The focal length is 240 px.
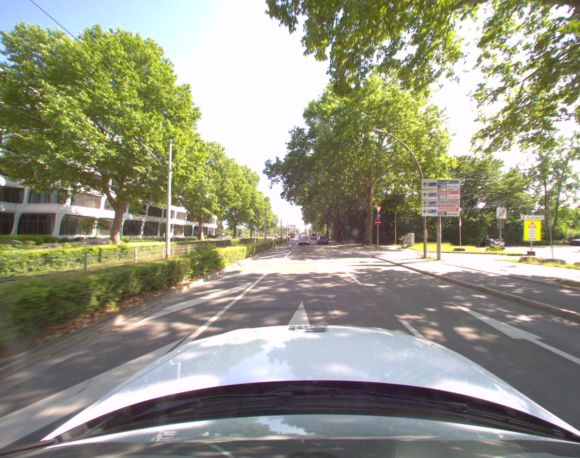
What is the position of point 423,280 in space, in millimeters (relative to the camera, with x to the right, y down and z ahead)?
(4711, 1805, 8185)

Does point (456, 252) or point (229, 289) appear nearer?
point (229, 289)

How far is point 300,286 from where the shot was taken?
23.8 ft

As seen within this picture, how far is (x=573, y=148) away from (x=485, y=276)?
4457 millimetres

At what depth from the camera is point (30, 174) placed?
75.5ft

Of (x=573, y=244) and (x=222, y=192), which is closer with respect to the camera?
(x=573, y=244)

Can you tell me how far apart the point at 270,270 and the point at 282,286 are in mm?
3407

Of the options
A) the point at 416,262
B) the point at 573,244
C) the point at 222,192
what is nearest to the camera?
the point at 416,262

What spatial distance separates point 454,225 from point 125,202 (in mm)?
40143

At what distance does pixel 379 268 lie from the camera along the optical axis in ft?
37.1

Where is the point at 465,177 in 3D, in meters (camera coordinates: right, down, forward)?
(29.58, -8.52, 38.90)

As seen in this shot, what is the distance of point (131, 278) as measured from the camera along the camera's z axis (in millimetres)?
5420

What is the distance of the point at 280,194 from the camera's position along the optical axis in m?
32.2

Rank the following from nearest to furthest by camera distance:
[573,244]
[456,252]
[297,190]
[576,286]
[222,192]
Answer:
[576,286] < [456,252] < [297,190] < [573,244] < [222,192]

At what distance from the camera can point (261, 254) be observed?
67.7 feet

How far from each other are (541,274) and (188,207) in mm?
53868

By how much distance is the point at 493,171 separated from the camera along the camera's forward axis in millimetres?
30154

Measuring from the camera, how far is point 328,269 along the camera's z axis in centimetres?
1086

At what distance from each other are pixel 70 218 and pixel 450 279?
159ft

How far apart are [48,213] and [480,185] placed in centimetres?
6272

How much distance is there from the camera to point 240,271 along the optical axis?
10678 millimetres

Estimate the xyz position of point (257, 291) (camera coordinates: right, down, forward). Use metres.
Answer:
(-0.88, 1.70, 6.69)

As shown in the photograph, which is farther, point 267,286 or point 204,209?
point 204,209
